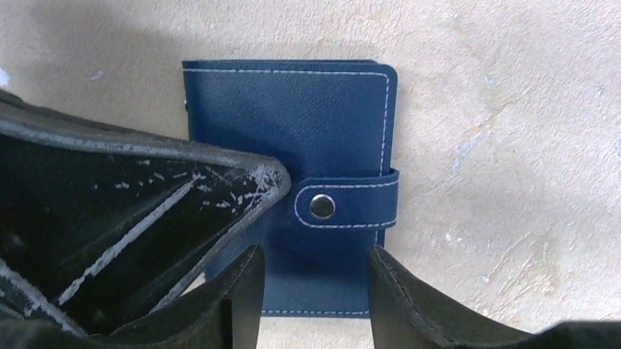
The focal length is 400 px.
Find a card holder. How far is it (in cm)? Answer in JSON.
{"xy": [299, 111], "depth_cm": 14.2}
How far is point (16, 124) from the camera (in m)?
0.086
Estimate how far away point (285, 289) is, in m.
0.167
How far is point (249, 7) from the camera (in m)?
0.148
